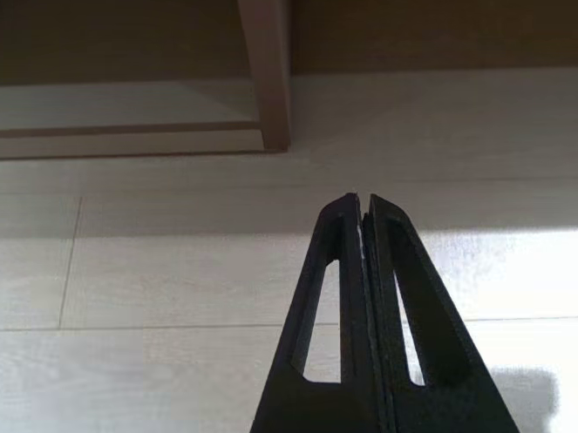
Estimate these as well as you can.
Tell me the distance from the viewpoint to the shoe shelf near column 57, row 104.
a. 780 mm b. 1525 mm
a
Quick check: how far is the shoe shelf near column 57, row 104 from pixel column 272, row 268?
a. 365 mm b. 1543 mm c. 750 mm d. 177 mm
a
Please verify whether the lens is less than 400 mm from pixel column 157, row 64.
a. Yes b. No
b
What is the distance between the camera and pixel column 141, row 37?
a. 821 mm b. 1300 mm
a
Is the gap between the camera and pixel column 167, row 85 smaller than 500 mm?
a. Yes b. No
b
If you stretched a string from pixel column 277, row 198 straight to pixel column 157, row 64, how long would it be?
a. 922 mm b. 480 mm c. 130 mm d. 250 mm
d
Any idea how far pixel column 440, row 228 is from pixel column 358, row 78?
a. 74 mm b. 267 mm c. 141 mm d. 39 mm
b
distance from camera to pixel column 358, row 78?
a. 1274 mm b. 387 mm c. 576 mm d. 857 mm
d
